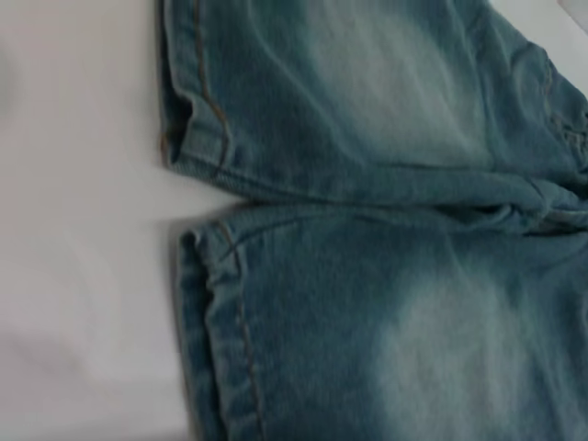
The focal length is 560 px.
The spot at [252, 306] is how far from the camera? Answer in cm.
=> 21.1 centimetres, roughly.
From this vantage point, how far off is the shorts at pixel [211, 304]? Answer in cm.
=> That's 19.8 centimetres.
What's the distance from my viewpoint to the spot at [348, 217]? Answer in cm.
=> 25.5 centimetres.
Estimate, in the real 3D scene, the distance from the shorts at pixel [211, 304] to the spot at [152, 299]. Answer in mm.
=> Roughly 21 millimetres.
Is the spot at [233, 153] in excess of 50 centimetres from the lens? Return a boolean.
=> false
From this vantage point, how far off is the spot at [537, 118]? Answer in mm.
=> The camera is 465 millimetres from the spot at [537, 118].
